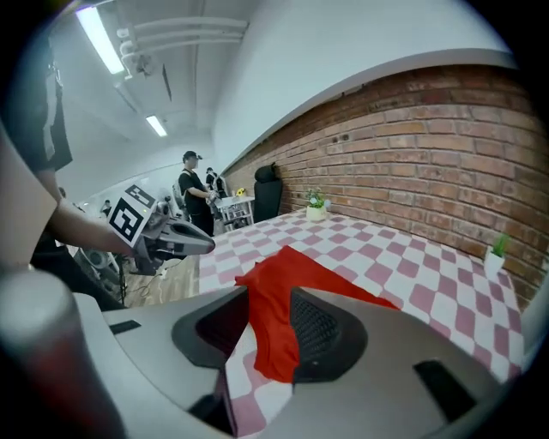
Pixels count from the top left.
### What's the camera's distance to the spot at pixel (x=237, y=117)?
It's roughly 1.38 m from the lens.

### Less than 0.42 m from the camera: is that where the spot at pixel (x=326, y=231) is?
no

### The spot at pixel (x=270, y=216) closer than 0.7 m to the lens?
no

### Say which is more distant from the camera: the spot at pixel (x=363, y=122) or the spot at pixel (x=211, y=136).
The spot at pixel (x=211, y=136) lies farther out.

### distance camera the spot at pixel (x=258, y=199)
Looks like 1.42 m.

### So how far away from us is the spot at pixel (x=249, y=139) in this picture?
Depth: 1.27 m.

